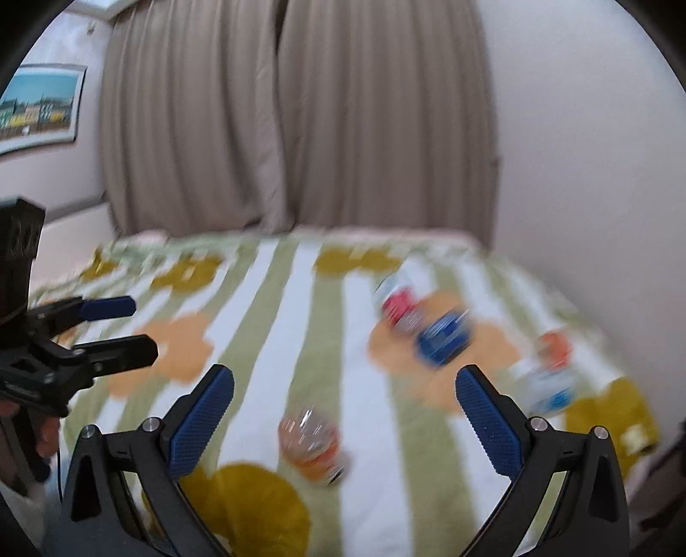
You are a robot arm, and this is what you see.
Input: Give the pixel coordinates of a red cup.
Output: (x=398, y=306)
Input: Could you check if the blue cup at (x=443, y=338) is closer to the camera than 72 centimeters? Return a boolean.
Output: True
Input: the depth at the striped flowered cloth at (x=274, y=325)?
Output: Around 48.6 centimeters
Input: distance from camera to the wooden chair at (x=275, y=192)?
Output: Not in the image
